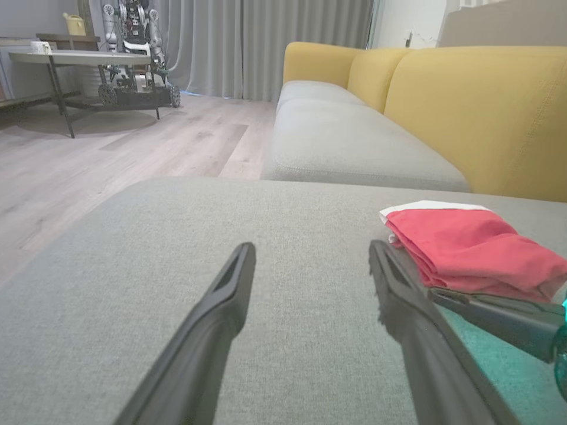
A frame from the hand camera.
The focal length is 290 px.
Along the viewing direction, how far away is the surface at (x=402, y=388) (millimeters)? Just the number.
214
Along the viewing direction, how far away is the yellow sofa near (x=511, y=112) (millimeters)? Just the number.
646
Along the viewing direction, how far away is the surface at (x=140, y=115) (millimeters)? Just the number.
2424
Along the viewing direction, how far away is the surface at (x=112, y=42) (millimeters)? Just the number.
2407
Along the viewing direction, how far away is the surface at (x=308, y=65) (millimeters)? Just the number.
2610
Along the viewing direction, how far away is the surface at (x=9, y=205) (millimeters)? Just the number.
1137
